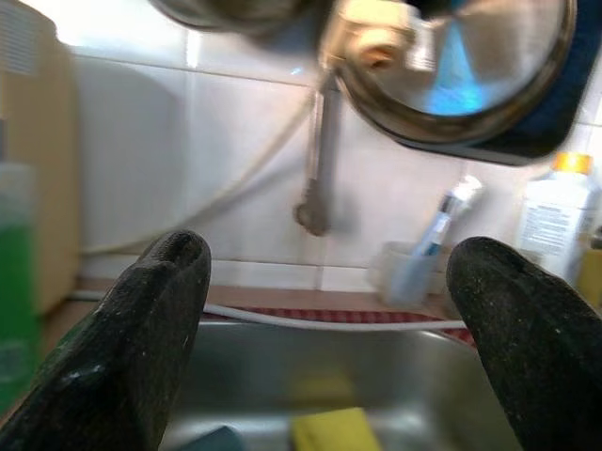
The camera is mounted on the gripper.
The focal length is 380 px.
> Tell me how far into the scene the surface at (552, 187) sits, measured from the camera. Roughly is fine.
About 49 centimeters.
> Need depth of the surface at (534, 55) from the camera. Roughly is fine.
Roughly 41 centimeters from the viewpoint.
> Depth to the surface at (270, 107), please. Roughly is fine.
Around 48 centimeters.
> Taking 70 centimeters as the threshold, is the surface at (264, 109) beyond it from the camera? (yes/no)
no
